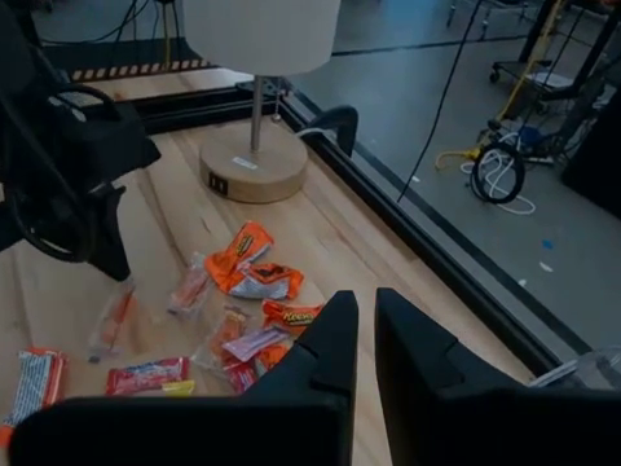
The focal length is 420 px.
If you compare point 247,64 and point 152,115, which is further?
point 152,115

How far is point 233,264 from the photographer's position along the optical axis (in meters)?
0.428

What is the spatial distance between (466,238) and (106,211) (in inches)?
67.17

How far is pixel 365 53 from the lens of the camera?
3300 millimetres

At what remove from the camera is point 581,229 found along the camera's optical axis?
1974mm

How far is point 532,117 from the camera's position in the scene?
2730 mm

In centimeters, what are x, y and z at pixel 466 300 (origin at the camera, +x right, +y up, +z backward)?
(16.6, -7.2, -44.6)

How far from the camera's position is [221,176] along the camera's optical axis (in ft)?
1.652

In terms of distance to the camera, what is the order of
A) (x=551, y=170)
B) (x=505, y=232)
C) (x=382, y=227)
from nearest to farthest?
1. (x=382, y=227)
2. (x=505, y=232)
3. (x=551, y=170)

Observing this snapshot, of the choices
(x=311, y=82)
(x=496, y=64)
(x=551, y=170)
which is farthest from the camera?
(x=496, y=64)

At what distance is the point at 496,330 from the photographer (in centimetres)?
42.0

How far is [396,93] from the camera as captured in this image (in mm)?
2828

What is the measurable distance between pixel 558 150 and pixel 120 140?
2.675 m

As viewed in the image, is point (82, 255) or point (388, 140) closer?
point (82, 255)

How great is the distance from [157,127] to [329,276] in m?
0.344

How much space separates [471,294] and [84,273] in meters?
0.392

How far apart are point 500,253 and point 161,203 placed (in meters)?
1.624

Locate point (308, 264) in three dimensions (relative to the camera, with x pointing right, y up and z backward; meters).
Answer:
(-0.002, -0.035, -0.459)

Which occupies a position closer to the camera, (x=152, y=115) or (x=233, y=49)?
(x=233, y=49)

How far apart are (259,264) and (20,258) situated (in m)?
0.236

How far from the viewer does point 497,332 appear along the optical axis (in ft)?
1.378

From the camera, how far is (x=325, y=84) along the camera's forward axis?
2.806 meters

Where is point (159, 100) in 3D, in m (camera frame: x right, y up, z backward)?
(-0.230, 0.202, -0.642)
